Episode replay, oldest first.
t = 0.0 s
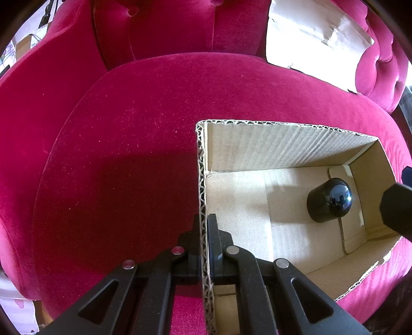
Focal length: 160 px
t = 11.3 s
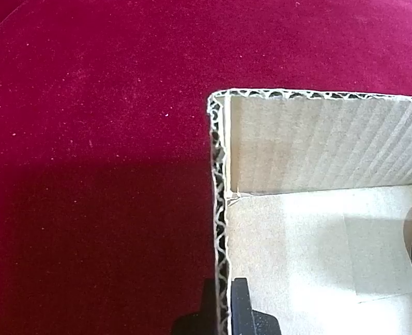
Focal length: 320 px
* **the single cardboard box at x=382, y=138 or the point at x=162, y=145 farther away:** the point at x=162, y=145
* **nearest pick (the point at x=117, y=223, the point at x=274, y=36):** the point at x=117, y=223
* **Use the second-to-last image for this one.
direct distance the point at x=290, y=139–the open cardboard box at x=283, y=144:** 1.0 cm
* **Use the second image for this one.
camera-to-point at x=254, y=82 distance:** 24.1 cm
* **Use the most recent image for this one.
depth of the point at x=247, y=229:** 16.3 cm
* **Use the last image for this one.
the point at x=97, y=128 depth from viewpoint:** 23.2 cm
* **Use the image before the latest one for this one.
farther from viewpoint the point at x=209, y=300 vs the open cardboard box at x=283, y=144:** the open cardboard box at x=283, y=144
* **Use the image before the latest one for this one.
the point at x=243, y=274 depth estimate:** 6.2 cm
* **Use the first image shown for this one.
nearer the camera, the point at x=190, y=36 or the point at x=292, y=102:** the point at x=292, y=102
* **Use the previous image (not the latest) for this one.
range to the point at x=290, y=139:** 14.5 cm
